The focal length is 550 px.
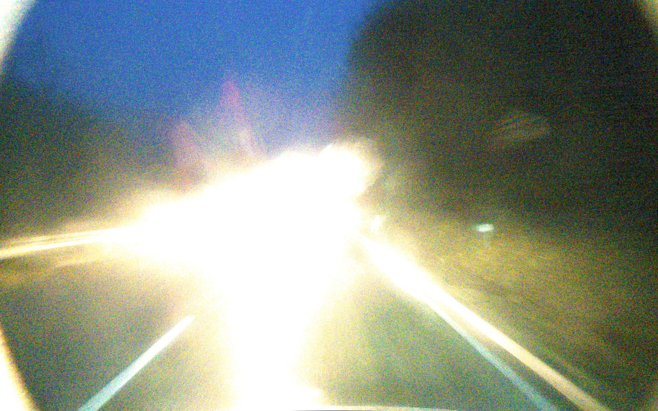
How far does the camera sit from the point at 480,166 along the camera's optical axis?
21.7 m

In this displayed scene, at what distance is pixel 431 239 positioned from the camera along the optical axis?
17.9 metres

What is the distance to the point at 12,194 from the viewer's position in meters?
39.7

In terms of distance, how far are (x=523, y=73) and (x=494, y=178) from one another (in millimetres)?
3343

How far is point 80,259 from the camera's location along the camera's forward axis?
1365 cm

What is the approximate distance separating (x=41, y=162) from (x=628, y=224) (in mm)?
43640

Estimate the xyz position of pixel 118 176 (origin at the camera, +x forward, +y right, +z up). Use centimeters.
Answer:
(3239, -1266, 142)

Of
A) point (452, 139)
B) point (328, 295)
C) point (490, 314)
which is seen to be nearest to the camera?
point (490, 314)

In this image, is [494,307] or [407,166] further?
[407,166]

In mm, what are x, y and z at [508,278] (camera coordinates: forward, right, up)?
(10181, 3205, -1335)

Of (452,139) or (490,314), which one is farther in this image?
(452,139)

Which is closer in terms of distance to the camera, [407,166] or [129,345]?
[129,345]

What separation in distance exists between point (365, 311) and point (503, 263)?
4.58 m

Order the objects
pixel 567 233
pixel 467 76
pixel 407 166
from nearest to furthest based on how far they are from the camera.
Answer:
1. pixel 567 233
2. pixel 467 76
3. pixel 407 166

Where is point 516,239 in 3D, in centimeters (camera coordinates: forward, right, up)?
(1192, 393, -78)

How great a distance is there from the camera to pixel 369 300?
28.4 feet

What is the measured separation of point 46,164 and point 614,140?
42.0 metres

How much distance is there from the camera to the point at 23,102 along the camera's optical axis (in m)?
42.3

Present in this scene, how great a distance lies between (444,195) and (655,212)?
715 inches

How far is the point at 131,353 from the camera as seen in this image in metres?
5.57

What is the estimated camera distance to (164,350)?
5.81 metres

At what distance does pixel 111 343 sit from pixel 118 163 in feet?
93.7

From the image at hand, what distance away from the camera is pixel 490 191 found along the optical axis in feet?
60.5
